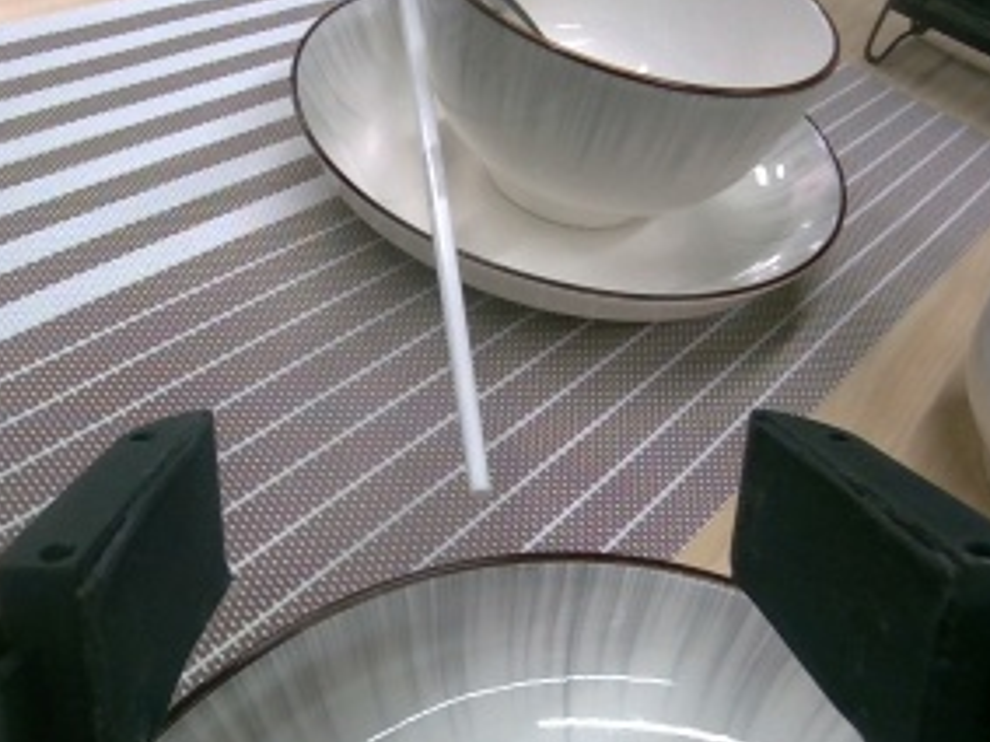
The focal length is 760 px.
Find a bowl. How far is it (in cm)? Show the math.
Position in the image: (620, 113)
Endpoints: (442, 108), (802, 108)
Apparent size = 802 - 442 = 360 px
True size ≈ 9.4 cm
Depth = focal length × true size / apparent size = 760 × 9.4 / 360 = 19.8 cm
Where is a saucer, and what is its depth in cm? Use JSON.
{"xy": [690, 260], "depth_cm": 24.3}
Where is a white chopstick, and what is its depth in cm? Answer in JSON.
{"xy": [425, 89], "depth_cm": 22.5}
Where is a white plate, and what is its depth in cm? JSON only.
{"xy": [533, 691], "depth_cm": 13.6}
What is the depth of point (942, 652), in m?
0.066
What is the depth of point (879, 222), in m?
0.292
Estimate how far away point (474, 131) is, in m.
0.212
